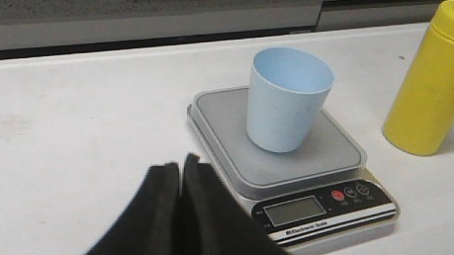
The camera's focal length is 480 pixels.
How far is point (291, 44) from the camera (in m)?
0.73
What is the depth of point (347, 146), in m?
0.49
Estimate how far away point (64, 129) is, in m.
0.52
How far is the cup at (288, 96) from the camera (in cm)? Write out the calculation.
Actual size: about 10.0 cm
Endpoints: (279, 151), (296, 49)
Size in pixels = sqrt((296 - 279)^2 + (151 - 49)^2) = 103 px
Distance = focal length * actual size / size in pixels = 480 * 10.0 / 103 = 46.6 cm
